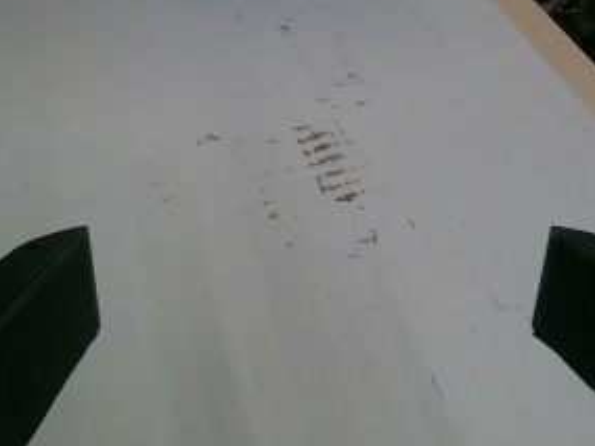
Of pixel (128, 377) and pixel (533, 256), the camera is farther from pixel (533, 256).
Of pixel (570, 243) and pixel (539, 392), the camera is farther from pixel (539, 392).
Of pixel (239, 250) and pixel (162, 409), the camera is farther from pixel (239, 250).
Measured point to point, pixel (533, 256) and pixel (570, 243) are 262 mm apart.
As far as I can tell, pixel (189, 225) is 279 mm from the camera.
The distance separating pixel (239, 250) and pixel (539, 392) is roughly 193 mm.
The actual distance between pixel (128, 377) and pixel (189, 225) is close to 95 mm.
